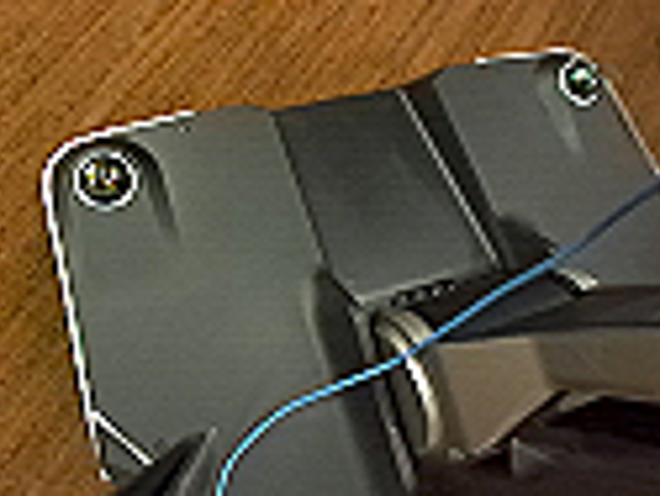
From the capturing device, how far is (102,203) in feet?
1.340

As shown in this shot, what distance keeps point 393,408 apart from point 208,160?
0.910 feet

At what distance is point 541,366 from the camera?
0.279m

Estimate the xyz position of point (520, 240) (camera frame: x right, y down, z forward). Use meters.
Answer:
(0.195, -0.008, 0.516)

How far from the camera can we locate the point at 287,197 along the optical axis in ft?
1.504

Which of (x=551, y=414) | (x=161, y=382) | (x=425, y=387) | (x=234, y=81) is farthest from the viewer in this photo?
(x=234, y=81)

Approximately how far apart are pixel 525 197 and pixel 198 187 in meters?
0.343

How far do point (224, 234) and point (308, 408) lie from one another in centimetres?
17.0

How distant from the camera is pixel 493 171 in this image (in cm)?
52.7

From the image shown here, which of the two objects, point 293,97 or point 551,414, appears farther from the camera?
point 293,97

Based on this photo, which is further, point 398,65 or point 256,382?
point 398,65

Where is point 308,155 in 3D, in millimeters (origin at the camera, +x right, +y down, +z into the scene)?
(-23, -98, 510)

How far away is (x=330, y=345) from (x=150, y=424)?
0.529 feet

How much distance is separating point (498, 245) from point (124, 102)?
1.874 feet

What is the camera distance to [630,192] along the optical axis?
1.890ft

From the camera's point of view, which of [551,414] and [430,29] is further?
[430,29]

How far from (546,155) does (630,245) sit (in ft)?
0.438

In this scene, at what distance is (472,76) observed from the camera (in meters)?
0.553

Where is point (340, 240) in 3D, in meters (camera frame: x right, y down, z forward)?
(0.010, -0.008, 0.488)

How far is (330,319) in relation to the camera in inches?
16.65

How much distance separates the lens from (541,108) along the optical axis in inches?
22.57

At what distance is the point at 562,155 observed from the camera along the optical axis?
0.563 m

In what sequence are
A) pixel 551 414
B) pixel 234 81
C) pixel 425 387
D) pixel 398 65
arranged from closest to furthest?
pixel 551 414 < pixel 425 387 < pixel 234 81 < pixel 398 65
